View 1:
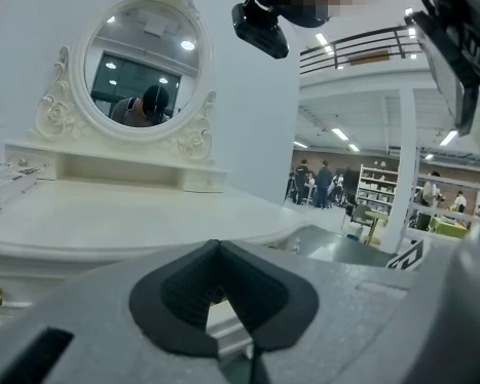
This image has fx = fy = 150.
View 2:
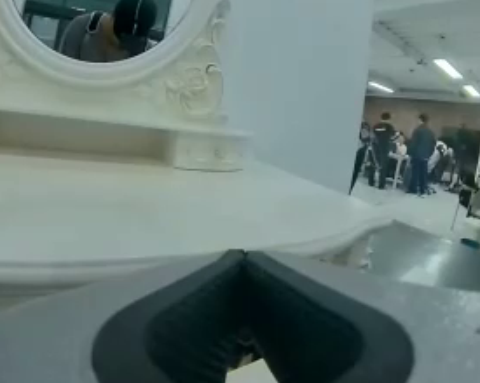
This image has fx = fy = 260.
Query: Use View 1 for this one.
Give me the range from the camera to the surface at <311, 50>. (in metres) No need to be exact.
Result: 2.54 metres
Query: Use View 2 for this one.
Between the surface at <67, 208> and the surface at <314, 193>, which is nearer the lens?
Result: the surface at <67, 208>
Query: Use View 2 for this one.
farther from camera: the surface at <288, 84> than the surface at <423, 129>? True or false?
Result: false
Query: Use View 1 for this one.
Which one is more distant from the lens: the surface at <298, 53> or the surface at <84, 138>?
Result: the surface at <298, 53>
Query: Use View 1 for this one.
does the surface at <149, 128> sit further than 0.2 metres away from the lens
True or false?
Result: true
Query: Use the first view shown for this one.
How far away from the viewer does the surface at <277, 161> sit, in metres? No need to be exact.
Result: 0.98 metres
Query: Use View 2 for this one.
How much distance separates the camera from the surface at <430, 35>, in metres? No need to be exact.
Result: 2.86 metres
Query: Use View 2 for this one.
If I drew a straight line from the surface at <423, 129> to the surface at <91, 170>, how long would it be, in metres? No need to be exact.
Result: 5.68 metres
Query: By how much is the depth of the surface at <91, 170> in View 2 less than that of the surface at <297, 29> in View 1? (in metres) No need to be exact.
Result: 2.65 metres
